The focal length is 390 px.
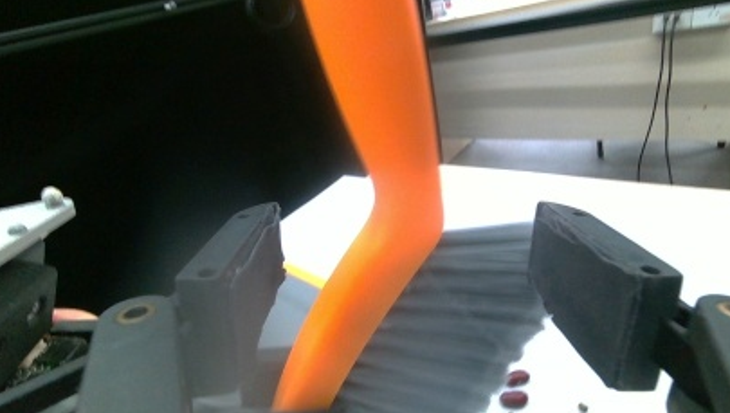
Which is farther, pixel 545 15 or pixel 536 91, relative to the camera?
pixel 536 91

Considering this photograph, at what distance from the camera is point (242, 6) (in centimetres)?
126.2

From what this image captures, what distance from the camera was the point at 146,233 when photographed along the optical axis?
1.142m

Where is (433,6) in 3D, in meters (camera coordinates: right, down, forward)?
(0.259, -0.755, 1.461)

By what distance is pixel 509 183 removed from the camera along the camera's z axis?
1.584 ft

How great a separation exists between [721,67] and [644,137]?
254mm

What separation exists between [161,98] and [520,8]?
102.3cm

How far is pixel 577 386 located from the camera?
0.228 m

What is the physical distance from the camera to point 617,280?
2.61 inches

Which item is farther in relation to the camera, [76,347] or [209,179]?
[209,179]

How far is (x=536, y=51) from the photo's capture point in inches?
51.04

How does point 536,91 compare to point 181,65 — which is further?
point 536,91

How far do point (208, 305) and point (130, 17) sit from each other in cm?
123.1

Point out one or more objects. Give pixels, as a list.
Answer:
- grey bristles (462, 303)

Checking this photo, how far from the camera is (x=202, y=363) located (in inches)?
2.89

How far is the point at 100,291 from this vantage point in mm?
1074

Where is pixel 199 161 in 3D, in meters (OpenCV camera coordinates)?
(-0.517, -0.141, 1.225)

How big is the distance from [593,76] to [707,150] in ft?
1.992
